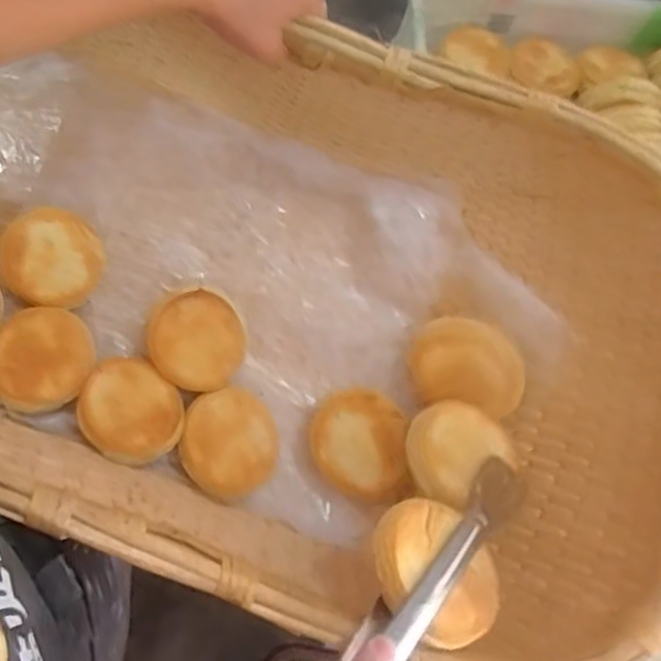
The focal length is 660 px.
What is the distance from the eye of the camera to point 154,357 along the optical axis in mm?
637

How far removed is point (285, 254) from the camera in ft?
2.389

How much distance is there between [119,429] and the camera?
23.46 inches

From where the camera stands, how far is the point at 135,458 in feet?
2.053

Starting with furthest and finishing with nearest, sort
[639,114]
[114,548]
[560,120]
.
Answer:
1. [639,114]
2. [560,120]
3. [114,548]

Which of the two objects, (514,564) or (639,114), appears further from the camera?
(639,114)

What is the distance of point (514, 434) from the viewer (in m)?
0.716

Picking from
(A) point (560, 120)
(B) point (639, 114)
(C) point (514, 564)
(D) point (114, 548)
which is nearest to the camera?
(D) point (114, 548)

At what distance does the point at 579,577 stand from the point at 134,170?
1.827ft

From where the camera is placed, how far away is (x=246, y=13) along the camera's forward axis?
505mm

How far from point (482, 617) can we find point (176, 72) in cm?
55.7

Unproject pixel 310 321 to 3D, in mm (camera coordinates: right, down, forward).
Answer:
(-26, -13, 728)

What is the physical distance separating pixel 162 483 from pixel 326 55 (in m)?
0.422

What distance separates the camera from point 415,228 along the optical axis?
0.715m

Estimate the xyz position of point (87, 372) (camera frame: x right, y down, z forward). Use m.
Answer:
(-0.235, 0.041, 0.612)

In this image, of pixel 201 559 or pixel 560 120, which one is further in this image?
pixel 560 120

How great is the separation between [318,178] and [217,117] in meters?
0.130

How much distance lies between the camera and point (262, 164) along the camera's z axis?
707 mm

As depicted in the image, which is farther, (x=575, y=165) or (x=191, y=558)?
(x=575, y=165)

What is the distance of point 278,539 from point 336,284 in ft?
0.869

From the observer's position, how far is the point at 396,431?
0.674 meters

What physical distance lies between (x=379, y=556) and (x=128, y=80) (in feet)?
1.674

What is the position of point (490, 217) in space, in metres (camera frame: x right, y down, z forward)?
(0.165, -0.126, 0.747)
